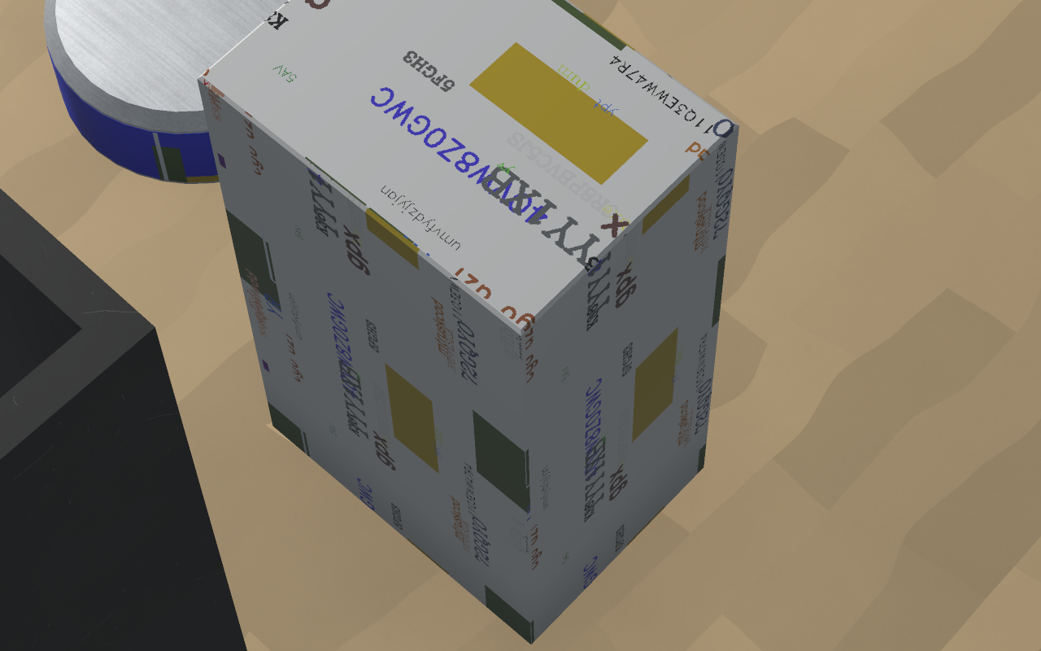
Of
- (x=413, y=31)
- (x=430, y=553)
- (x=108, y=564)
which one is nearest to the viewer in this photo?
(x=108, y=564)

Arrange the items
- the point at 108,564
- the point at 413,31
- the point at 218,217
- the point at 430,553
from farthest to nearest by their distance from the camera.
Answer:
the point at 218,217, the point at 430,553, the point at 413,31, the point at 108,564

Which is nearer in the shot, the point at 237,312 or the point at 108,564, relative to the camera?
the point at 108,564

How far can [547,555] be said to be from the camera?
0.64 m

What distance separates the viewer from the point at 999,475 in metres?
0.70

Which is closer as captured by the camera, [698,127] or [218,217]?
[698,127]

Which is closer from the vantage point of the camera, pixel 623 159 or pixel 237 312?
pixel 623 159

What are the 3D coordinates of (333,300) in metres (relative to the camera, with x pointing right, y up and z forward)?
(-0.043, 0.006, 0.601)

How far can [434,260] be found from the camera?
54.0 cm

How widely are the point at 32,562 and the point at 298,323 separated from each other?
148 mm

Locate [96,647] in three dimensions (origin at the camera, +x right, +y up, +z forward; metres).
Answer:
(-0.089, -0.067, 0.543)

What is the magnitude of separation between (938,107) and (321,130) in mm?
261

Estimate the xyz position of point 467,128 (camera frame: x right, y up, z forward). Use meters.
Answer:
(-0.011, 0.042, 0.556)

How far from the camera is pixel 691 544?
69.1 cm

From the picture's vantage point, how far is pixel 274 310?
0.64 metres

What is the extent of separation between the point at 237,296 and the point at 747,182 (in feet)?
0.49

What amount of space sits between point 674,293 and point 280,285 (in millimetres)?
97

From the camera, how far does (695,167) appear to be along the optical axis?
551 mm

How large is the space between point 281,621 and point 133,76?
0.523 feet

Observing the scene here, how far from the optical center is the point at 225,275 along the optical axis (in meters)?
0.73

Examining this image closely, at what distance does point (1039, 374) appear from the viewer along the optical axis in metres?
0.71

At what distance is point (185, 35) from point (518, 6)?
0.19 metres

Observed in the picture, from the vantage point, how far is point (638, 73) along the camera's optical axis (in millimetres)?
562
